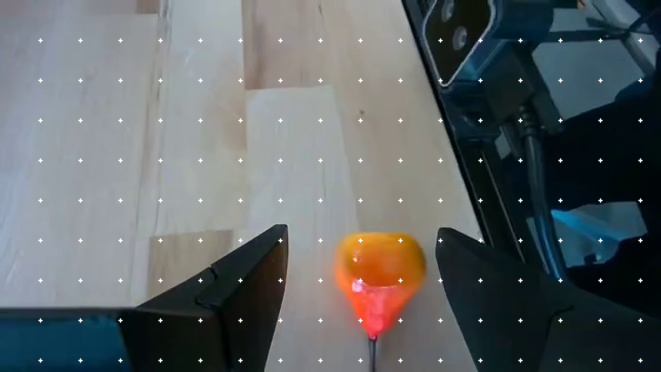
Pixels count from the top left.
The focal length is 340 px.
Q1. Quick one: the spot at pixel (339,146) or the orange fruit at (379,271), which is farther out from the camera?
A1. the spot at pixel (339,146)

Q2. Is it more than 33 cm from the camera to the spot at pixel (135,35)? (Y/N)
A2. N

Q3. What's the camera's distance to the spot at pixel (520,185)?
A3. about 14.1 cm

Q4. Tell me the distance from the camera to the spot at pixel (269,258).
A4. about 8.4 cm

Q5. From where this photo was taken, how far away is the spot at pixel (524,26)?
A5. about 12.5 cm

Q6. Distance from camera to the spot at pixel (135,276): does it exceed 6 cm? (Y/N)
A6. Y

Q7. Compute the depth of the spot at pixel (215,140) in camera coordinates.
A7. about 15.0 cm

